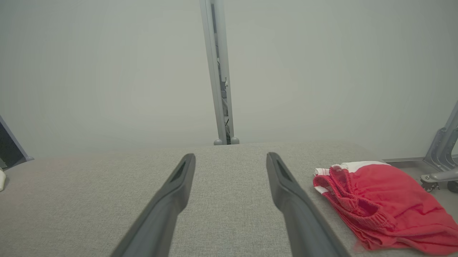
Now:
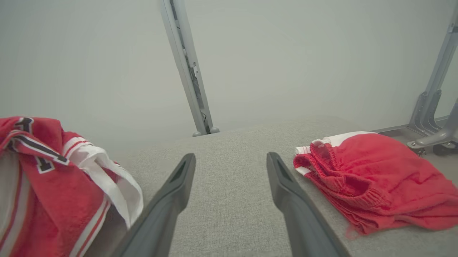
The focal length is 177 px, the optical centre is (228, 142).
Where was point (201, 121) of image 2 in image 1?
[224, 128]
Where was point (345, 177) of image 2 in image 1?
[358, 200]
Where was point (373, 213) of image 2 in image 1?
[379, 233]
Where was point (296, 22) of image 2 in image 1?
[324, 50]
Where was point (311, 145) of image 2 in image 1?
[330, 168]
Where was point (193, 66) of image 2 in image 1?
[224, 81]
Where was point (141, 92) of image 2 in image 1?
[174, 98]
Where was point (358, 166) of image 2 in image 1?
[370, 192]
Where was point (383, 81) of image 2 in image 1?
[403, 113]
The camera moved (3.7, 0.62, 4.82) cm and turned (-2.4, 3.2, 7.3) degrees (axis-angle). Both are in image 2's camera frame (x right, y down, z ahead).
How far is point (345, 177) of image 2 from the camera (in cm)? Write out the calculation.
In image 1: (358, 200)
Lens distortion: small
With the camera's turn undone = (358, 200) rotated by (2.4, -3.2, -7.3) degrees = (348, 174)
Parallax in x = 348 - 345 = 3 px, too small to triangulate
Depth ~ 20.0 cm
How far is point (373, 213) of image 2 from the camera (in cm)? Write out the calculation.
In image 1: (379, 233)
Lens distortion: too large to triangulate
Depth ~ 17.1 cm
